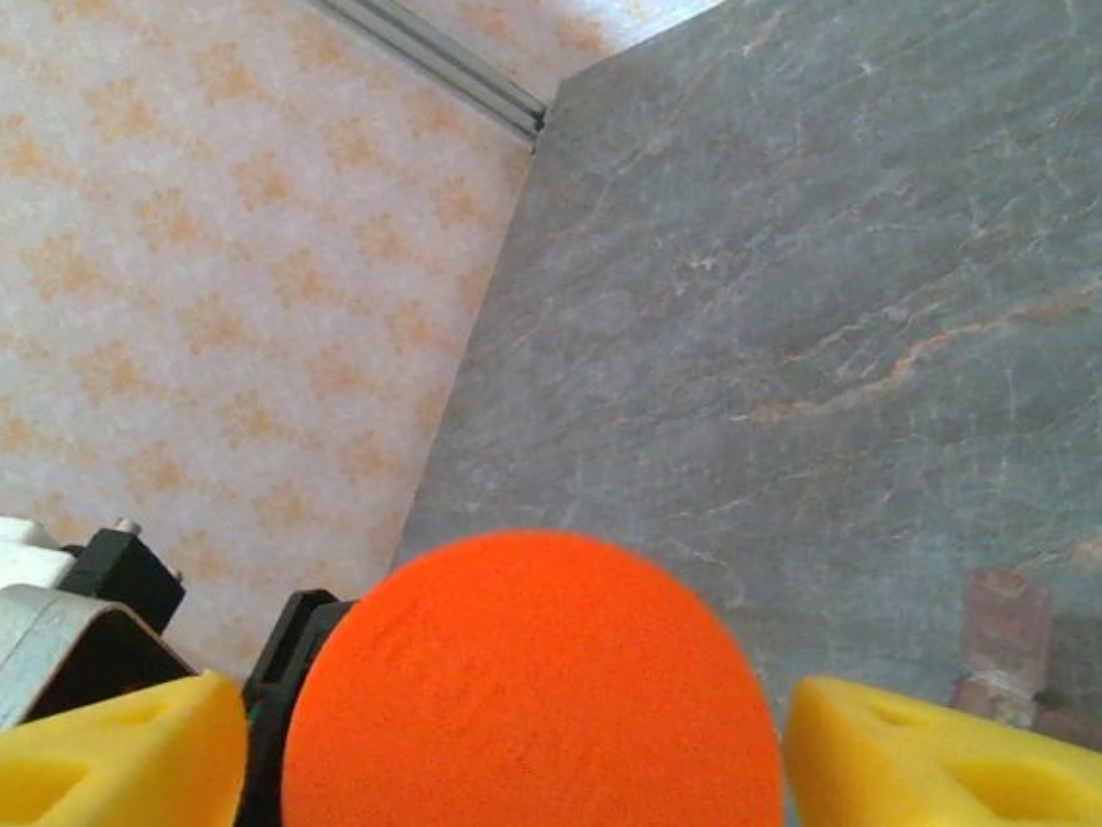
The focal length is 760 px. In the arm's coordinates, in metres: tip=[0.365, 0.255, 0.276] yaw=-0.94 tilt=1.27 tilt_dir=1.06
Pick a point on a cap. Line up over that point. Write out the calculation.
Cap: at (534, 727)
Where the gripper would land: (517, 712)
Gap right in the picture ≈ 0.008 m
Gap up in the picture ≈ -0.004 m
Picture right, in the arm's axes = (cos(yaw), sin(yaw)) = (cos(-0.94), sin(-0.94)) = (0.590, -0.808)
Picture up, in the arm's axes = (-sin(yaw), cos(yaw)) = (0.808, 0.590)
Move = gap right · picture right + gap up · picture up = 0.008 · (0.590, -0.808) + (-0.004) · (0.808, 0.590) = (0.001, -0.009) m
Target = tip + move = (0.365, 0.255) + (0.001, -0.009) = (0.366, 0.246) m
Distance to move = √(0.001² + (-0.009)²) = 0.009 m
Lined up already (within 0.02 m)? 0.009 < 0.02, so yes
